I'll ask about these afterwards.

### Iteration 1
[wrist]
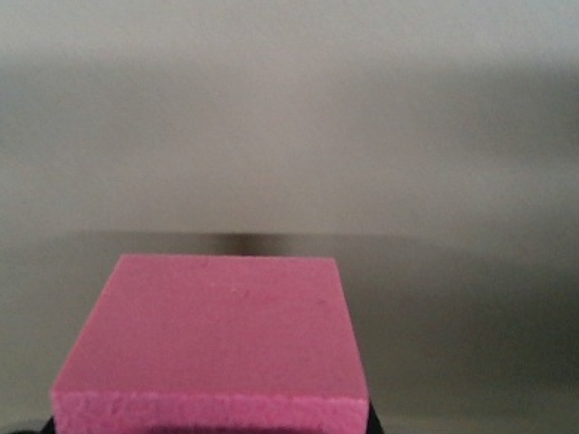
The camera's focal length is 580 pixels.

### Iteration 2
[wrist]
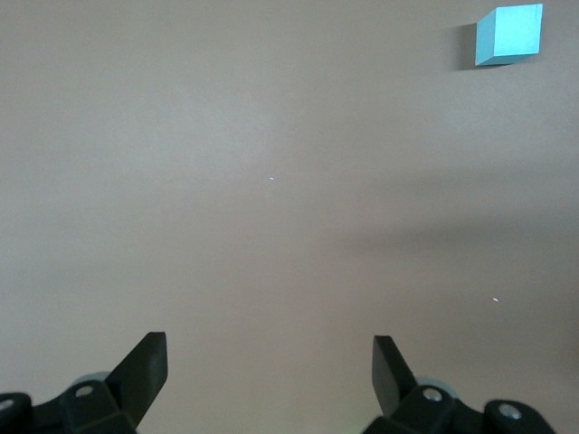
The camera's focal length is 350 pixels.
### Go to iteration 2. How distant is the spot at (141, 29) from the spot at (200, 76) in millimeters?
~118 mm

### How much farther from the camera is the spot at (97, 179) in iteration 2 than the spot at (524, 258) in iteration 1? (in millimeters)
406 mm

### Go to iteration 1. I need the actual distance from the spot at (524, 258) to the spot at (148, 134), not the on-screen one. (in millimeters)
~132 mm

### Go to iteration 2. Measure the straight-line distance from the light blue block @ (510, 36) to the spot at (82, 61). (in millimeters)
~647 mm

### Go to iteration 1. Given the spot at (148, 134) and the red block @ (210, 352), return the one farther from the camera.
the spot at (148, 134)

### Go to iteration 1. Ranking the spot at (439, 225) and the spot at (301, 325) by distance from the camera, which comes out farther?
the spot at (439, 225)

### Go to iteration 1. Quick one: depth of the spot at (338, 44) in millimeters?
~173 mm

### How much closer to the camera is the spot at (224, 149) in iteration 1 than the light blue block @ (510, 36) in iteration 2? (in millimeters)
285 mm

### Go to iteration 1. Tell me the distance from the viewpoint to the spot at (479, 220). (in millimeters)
~194 mm

